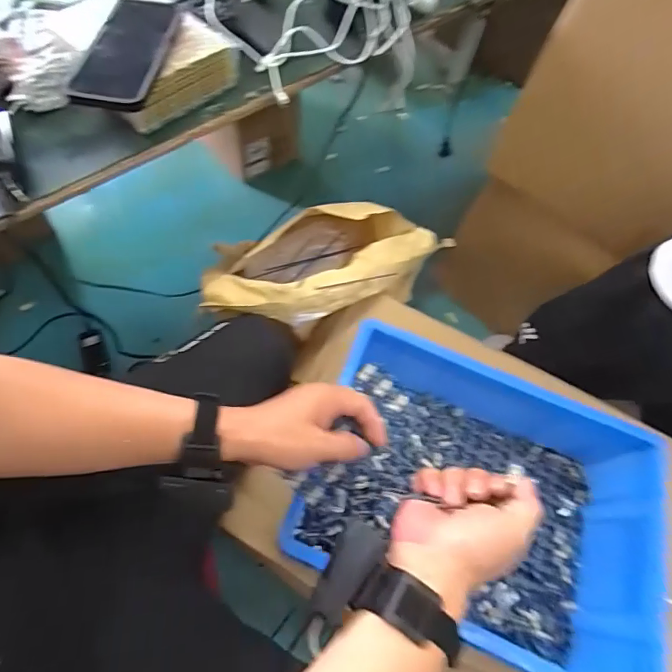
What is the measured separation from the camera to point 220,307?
2.206ft

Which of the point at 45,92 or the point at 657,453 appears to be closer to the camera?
the point at 45,92

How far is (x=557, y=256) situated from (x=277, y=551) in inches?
39.40

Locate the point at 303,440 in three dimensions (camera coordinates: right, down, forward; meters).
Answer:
(-0.029, 0.090, 0.415)

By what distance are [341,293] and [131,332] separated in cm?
71.0

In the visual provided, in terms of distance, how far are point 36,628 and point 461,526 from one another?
1.198ft

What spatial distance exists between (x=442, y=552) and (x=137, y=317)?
0.99 metres

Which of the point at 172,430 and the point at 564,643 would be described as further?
the point at 564,643

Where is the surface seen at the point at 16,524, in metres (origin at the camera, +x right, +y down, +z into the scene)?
(-0.293, 0.171, 0.419)

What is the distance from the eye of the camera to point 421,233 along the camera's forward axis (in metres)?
0.79

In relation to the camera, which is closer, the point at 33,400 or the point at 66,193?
the point at 33,400

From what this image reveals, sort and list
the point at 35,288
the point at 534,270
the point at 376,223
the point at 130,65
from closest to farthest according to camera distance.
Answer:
the point at 130,65
the point at 376,223
the point at 35,288
the point at 534,270

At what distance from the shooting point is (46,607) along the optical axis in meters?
0.41

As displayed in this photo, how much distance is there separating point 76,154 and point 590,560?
788 mm

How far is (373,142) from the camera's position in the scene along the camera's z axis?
145.9cm

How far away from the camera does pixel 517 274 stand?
50.75 inches

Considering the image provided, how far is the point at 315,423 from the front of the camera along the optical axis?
42.2 centimetres

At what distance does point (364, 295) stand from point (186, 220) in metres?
0.77

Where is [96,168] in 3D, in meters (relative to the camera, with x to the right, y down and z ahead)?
(-0.245, -0.172, 0.447)

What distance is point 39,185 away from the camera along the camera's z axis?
1.420 feet

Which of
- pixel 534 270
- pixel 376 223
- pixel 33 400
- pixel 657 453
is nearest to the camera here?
pixel 33 400

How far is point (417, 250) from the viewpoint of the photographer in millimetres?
794

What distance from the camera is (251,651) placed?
1.428 ft
